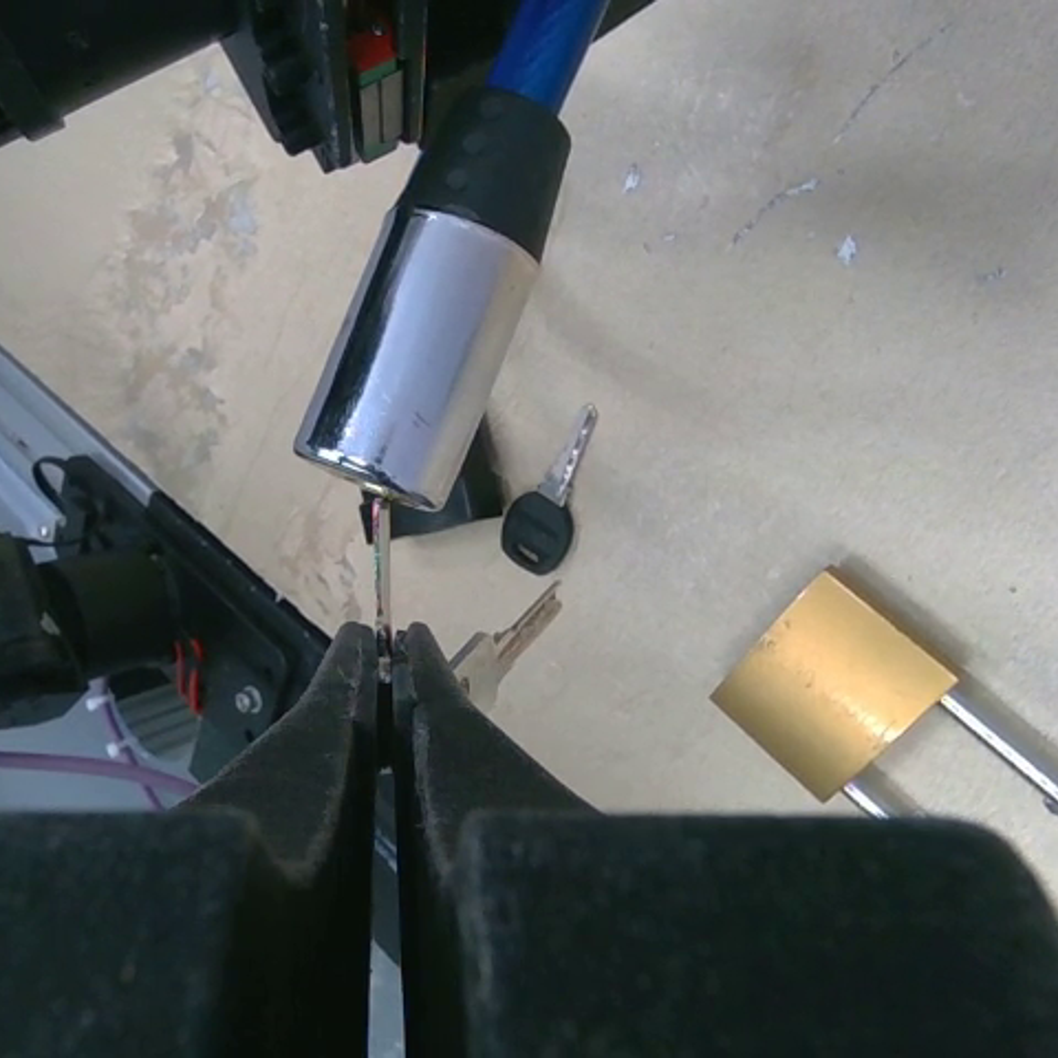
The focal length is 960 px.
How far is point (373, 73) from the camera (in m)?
0.144
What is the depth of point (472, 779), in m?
0.086
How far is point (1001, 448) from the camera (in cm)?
24.6
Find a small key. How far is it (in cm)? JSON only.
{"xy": [538, 523], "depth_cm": 34.1}
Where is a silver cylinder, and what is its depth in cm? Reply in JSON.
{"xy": [422, 347], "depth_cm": 13.4}
